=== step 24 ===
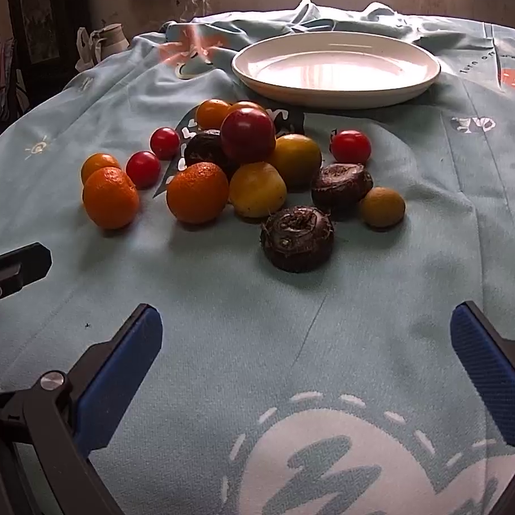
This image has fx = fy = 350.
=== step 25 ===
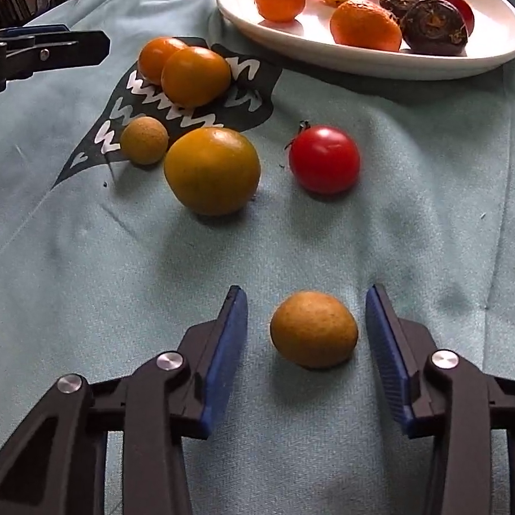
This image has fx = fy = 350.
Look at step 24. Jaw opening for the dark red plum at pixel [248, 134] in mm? About 37 mm.
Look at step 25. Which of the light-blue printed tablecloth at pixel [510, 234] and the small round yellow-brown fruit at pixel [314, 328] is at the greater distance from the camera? the light-blue printed tablecloth
